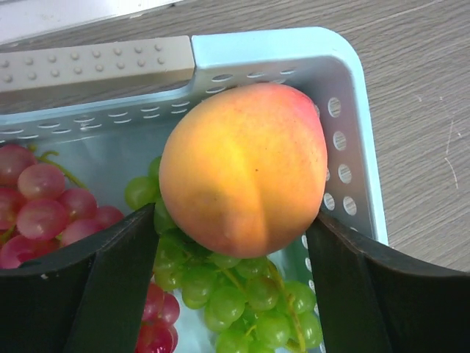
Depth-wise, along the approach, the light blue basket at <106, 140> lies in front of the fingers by 3.8 cm.
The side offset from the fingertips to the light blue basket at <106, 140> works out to 7.1 cm to the left.
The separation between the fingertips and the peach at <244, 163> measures 4.7 cm.
